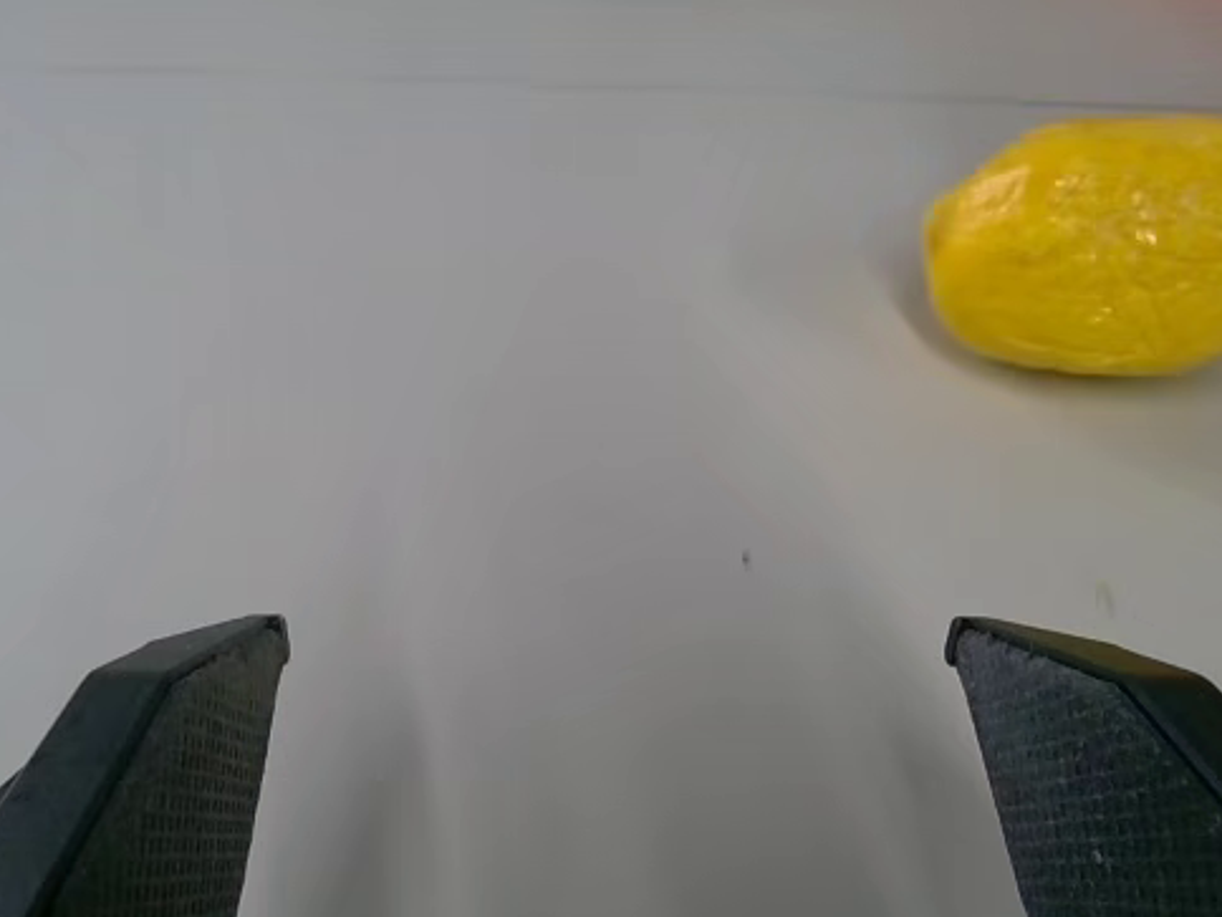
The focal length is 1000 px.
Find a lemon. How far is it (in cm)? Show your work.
Position in the image: (1129, 241)
Endpoints: (1125, 120), (1136, 375)
Apparent size = √((1136 - 1125)² + (375 - 120)²) = 255 px
Actual size ≈ 4.9 cm
Depth = focal length × actual size / apparent size = 1000 × 4.9 / 255 = 19.2 cm
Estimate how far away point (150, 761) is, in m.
0.070
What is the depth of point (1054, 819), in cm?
8.3
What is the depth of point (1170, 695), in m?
0.072
